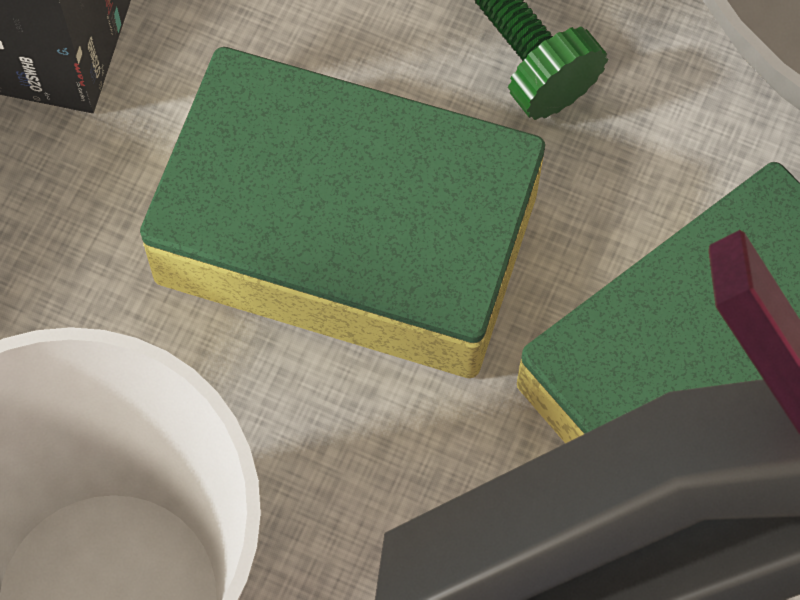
Input: Range to the sponge at column 344, row 210? Answer in inches.
Output: 19.1
Input: Range to pixel column 763, row 339? Answer in inches.
Output: 10.1
Input: Range to pixel column 421, row 551? Answer in inches.
Output: 11.6
Input: Range to pixel column 389, row 244? Answer in inches.
Output: 19.0
Input: Range to pixel column 678, row 187? Answer in inches.
Output: 20.7
